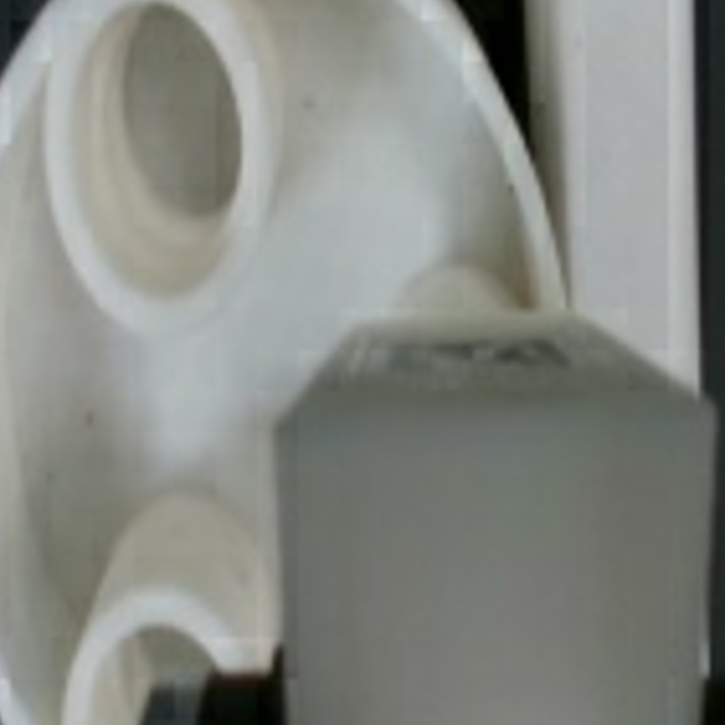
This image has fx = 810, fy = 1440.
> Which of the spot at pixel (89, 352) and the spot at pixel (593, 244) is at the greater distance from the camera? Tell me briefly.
Farther: the spot at pixel (89, 352)
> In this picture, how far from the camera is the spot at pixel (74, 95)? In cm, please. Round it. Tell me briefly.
Close to 13 cm.
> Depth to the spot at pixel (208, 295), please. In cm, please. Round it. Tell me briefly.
14 cm.
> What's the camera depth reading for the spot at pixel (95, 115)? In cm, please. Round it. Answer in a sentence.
It's 14 cm away.
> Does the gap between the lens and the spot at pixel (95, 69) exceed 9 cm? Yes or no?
yes
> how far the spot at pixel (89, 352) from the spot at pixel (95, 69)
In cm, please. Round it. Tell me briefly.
Looks like 3 cm.
